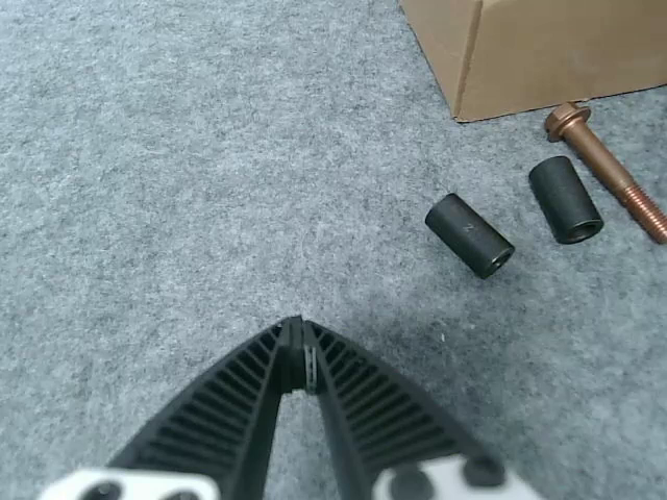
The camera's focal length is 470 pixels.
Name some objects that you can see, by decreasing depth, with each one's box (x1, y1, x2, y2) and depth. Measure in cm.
- copper bolt: [545, 102, 667, 244], 21.4 cm
- brown cardboard box: [402, 0, 667, 122], 19.7 cm
- black cylinder: [528, 156, 603, 244], 19.0 cm
- black cylinder: [425, 194, 515, 278], 18.5 cm

